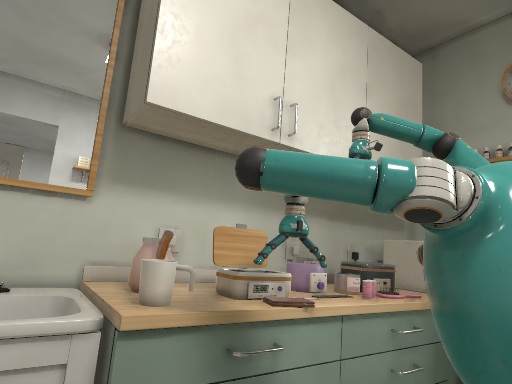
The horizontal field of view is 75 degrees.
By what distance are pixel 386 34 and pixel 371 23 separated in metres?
0.161

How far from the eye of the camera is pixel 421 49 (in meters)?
2.300

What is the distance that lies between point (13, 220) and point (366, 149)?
110.2cm

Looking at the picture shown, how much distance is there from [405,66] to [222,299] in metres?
1.601

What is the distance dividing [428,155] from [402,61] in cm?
68.2

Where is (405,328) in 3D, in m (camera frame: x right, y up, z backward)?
(0.541, -0.494, -1.203)

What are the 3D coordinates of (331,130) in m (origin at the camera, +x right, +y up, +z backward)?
(0.321, 0.261, -1.413)

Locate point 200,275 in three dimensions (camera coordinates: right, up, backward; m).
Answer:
(-0.215, -0.323, -1.286)

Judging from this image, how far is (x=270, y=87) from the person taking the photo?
123.7cm

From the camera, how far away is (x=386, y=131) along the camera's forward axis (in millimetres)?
1120

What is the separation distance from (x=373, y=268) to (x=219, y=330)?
89.6 cm

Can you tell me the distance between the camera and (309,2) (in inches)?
55.30

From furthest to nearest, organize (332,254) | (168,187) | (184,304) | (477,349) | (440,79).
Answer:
(440,79)
(332,254)
(168,187)
(184,304)
(477,349)

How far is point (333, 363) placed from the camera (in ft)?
3.214

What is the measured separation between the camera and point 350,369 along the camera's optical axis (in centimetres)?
101.9

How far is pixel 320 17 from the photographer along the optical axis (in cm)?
143.7

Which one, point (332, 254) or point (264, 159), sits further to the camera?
point (332, 254)

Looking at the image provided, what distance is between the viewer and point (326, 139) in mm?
1389

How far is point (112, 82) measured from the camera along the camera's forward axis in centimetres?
117.2

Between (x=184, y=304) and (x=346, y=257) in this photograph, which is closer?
(x=184, y=304)

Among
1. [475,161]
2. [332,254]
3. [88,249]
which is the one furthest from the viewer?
[332,254]

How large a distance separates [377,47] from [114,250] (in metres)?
1.527

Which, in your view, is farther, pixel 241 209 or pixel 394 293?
pixel 241 209
